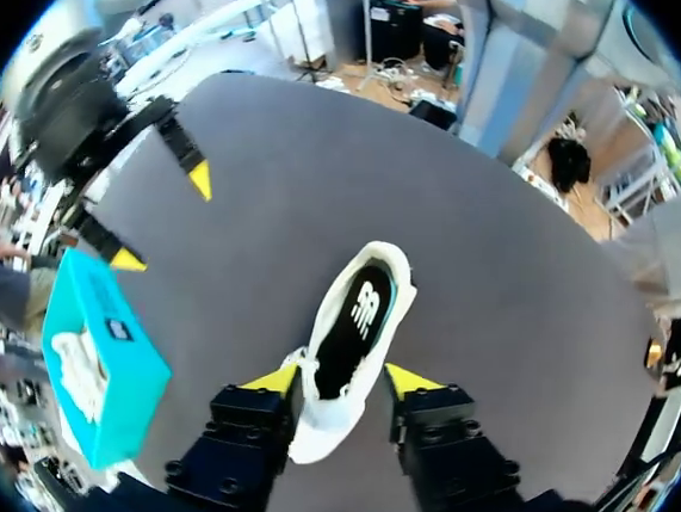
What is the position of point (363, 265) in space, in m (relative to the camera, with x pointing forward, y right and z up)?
(0.264, 0.024, -0.010)

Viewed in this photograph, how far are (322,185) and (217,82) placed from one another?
1.986 feet

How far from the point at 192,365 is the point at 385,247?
0.354m

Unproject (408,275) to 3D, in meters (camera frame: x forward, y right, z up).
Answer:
(0.237, 0.065, -0.018)

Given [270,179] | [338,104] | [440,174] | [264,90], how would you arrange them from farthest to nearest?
[264,90] > [338,104] > [270,179] > [440,174]

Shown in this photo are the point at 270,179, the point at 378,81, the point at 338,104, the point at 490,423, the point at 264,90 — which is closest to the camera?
the point at 490,423

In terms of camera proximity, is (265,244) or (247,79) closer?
(265,244)

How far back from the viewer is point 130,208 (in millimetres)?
475

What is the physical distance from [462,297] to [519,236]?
0.152 metres

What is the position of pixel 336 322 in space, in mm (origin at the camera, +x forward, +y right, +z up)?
(279, -4, -76)

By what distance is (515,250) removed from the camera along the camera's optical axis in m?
0.328

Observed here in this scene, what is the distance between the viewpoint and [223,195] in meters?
0.428

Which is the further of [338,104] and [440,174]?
[338,104]

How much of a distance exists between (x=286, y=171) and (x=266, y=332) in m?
0.272

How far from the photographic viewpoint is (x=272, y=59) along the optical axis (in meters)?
1.923

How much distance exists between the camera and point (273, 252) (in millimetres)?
375

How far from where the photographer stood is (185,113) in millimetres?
565

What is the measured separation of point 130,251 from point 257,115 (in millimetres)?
457

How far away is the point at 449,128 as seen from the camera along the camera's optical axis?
926mm

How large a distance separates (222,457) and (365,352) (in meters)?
0.217

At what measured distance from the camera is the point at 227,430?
68 millimetres

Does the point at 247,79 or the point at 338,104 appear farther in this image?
the point at 247,79

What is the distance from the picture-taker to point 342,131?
1.440 feet
